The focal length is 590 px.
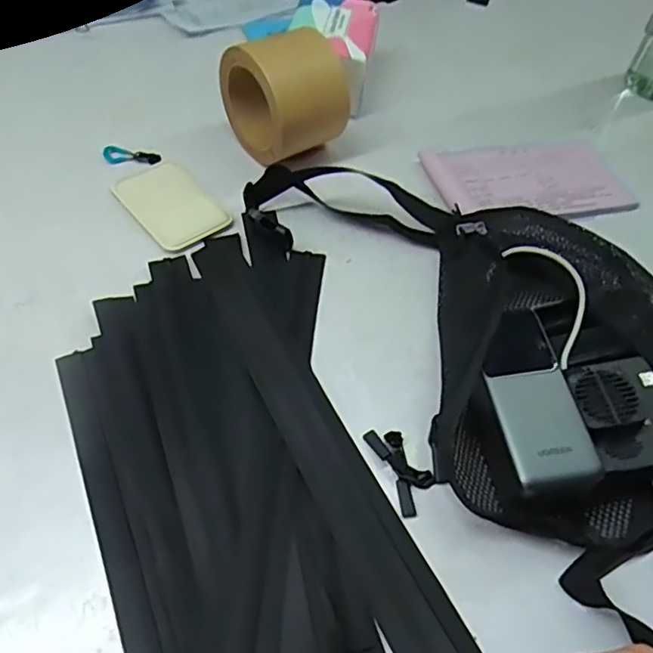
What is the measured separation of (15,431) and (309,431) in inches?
7.61

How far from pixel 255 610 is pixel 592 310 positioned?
315 mm

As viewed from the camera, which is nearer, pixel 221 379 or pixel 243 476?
pixel 243 476

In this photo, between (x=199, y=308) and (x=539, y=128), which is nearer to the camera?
(x=199, y=308)

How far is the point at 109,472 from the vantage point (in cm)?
37.5

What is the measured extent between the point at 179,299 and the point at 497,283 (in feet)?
0.791

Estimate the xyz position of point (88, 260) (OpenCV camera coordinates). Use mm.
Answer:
(-193, -54, 479)

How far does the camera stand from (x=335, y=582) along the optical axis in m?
0.347

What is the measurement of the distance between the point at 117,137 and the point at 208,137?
8.7 cm

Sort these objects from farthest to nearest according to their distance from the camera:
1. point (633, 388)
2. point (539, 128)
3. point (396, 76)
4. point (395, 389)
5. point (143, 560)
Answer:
point (396, 76), point (539, 128), point (395, 389), point (633, 388), point (143, 560)

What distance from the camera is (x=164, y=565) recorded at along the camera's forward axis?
13.39 inches

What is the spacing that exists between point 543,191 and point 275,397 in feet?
1.095

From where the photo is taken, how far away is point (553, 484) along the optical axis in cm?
34.8

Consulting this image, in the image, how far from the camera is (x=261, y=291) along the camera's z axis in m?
0.468

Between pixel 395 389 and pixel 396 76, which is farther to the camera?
pixel 396 76

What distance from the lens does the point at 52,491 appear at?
14.44 inches

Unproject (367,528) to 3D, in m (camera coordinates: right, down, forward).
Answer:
(0.025, 0.125, 0.366)

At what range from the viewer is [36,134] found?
1.861 feet

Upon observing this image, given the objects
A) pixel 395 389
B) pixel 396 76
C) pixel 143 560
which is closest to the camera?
pixel 143 560

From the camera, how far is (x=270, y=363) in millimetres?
426

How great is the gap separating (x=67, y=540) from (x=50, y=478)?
43 millimetres

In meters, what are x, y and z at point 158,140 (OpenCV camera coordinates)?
(-0.163, -0.180, 0.573)

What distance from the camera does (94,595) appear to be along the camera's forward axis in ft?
1.094
